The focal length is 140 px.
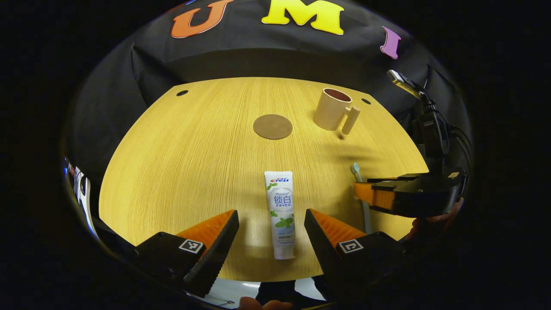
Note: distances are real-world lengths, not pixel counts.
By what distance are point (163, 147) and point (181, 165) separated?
0.293 ft

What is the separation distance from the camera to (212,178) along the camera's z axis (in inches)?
8.82

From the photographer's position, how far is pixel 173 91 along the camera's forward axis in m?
0.427

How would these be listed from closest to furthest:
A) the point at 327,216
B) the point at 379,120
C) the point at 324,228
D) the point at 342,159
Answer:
the point at 324,228
the point at 327,216
the point at 342,159
the point at 379,120

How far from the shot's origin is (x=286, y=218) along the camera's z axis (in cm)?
17.3

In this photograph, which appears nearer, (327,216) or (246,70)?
(327,216)

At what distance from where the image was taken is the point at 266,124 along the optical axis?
1.029 ft

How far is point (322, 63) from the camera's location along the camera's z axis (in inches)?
17.61

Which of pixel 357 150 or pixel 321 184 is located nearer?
pixel 321 184

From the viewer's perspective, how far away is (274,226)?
0.555 feet

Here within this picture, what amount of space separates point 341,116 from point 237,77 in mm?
502

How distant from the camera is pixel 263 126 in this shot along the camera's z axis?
1.009 feet

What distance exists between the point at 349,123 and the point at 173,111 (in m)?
0.508

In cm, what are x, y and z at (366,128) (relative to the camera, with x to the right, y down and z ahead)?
(29.4, -11.3, 35.9)

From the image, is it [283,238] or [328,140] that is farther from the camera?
[328,140]

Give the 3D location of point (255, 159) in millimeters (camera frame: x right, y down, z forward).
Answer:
(-37, 1, 254)

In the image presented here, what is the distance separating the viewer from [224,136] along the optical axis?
0.283 meters

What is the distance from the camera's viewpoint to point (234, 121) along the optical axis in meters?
0.316

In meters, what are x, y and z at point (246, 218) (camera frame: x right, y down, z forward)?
(-0.044, 0.103, 0.189)

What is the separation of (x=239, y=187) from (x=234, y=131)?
15.0 cm

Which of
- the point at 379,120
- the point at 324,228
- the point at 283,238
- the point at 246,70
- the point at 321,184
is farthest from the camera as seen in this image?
the point at 246,70

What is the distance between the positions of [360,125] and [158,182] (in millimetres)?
558

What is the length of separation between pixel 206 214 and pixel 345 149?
1.036ft
